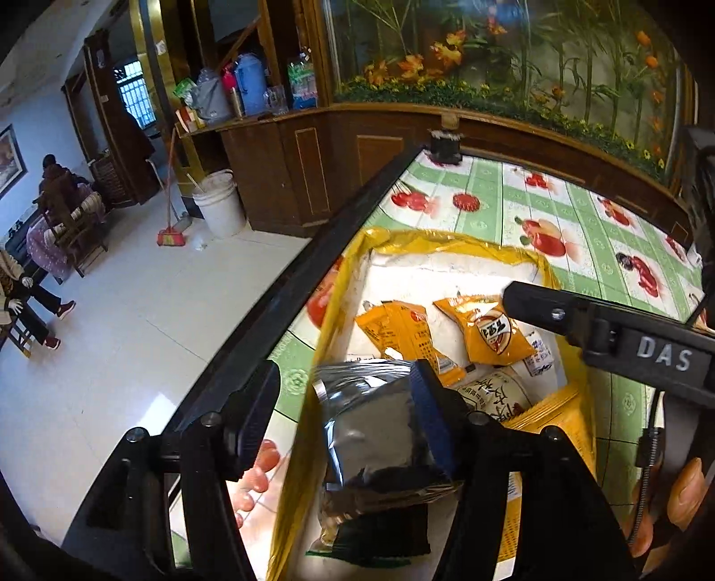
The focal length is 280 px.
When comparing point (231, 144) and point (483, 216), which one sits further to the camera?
point (231, 144)

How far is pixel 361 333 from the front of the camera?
0.718 ft

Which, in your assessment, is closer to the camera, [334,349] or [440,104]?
[334,349]

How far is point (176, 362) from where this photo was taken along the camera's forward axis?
3.572ft

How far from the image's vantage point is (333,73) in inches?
38.55

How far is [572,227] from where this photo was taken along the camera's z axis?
11.58 inches

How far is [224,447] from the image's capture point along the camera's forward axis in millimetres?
67

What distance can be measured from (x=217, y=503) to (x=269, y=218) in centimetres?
163.6

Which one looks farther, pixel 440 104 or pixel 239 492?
pixel 440 104

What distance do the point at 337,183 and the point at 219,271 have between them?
32.51 inches

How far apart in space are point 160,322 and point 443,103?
1.746m

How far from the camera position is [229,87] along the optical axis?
109.5 cm

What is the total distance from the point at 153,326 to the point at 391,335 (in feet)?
4.995

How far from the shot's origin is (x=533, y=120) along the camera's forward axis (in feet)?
2.496

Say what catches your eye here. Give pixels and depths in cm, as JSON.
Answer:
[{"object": "box", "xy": [447, 246], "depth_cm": 23.8}, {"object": "silver packet", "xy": [376, 429], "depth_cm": 10.6}, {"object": "orange snack packet", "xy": [496, 331], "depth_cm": 17.9}]

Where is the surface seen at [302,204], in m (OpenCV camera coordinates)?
(-0.222, -0.475, 1.410)

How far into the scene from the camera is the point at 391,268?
0.259 meters

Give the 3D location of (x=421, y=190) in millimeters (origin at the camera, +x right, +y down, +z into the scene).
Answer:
(113, -150, 373)
